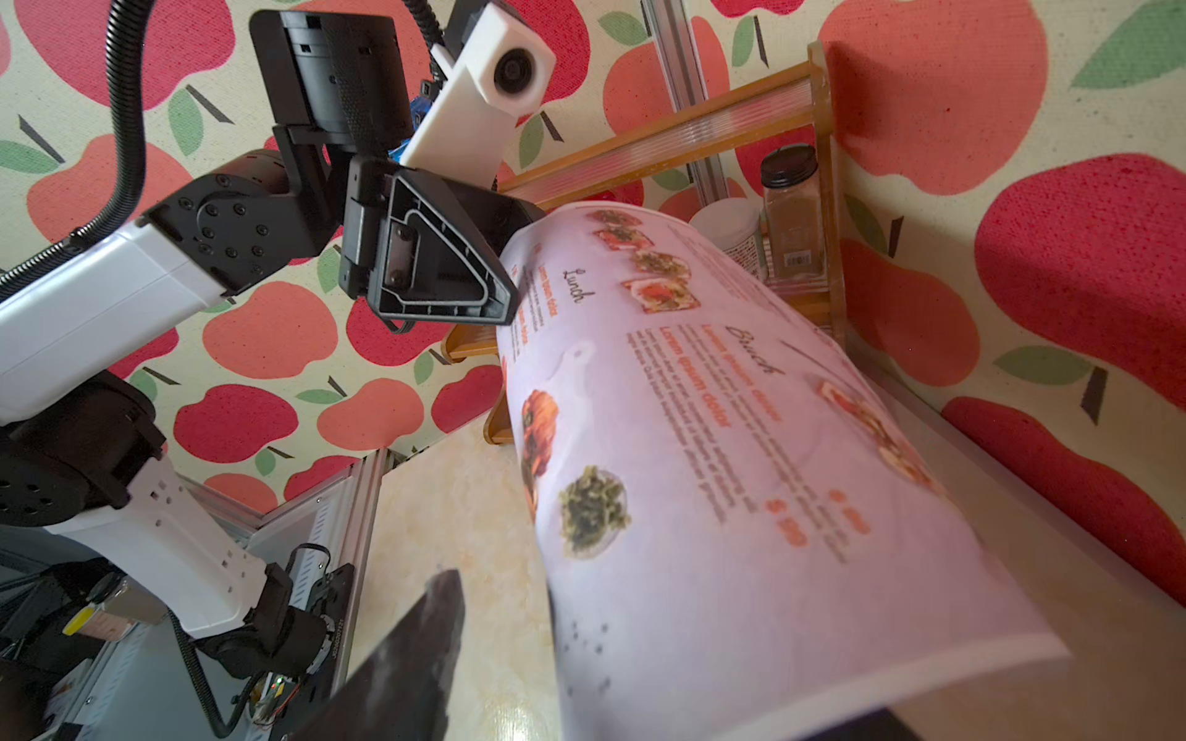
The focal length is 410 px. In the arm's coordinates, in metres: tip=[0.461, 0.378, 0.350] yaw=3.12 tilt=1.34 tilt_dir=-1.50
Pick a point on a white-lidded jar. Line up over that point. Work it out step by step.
White-lidded jar: pixel (726, 220)
Where the gripper would land: (598, 594)
Gap right in the image ≈ 0.087 m
Gap up in the image ≈ 0.333 m
Image right, in the arm's axes = (cos(yaw), sin(yaw)) = (cos(3.12), sin(3.12)) = (-1.000, 0.022)
Image up, in the arm's axes = (-sin(yaw), cos(yaw)) = (-0.022, -1.000)
Move = gap right × image right + gap up × image up = 0.087 × (-1.000, 0.022) + 0.333 × (-0.022, -1.000) = (-0.094, -0.331) m
New position = tip + move = (0.461, 0.378) + (-0.094, -0.331) = (0.367, 0.047) m
Length of the move = √((-0.094)² + (-0.331)²) = 0.344 m
Lined up before the move (within 0.02 m)? 0.344 ≥ 0.02, so no
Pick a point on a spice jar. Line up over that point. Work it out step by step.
Spice jar: pixel (788, 165)
Where the gripper would land: (598, 594)
Gap right in the image ≈ 0.140 m
Gap up in the image ≈ 0.319 m
Image right, in the arm's axes = (cos(yaw), sin(yaw)) = (cos(3.12), sin(3.12)) = (-1.000, 0.022)
Image up, in the arm's axes = (-sin(yaw), cos(yaw)) = (-0.022, -1.000)
Move = gap right × image right + gap up × image up = 0.140 × (-1.000, 0.022) + 0.319 × (-0.022, -1.000) = (-0.147, -0.316) m
New position = tip + move = (0.461, 0.378) + (-0.147, -0.316) = (0.314, 0.062) m
Length of the move = √((-0.147)² + (-0.316)²) = 0.349 m
Lined up before the move (within 0.02 m)? 0.349 ≥ 0.02, so no
